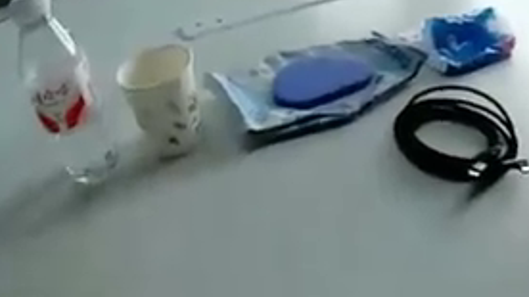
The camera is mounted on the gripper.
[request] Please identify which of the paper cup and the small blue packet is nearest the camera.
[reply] It looks like the paper cup is nearer.
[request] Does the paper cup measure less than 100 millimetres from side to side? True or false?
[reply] True
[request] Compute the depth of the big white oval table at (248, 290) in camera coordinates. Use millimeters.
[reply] It's roughly 249 millimetres from the lens.
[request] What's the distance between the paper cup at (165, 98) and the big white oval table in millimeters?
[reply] Estimated: 161 millimetres.
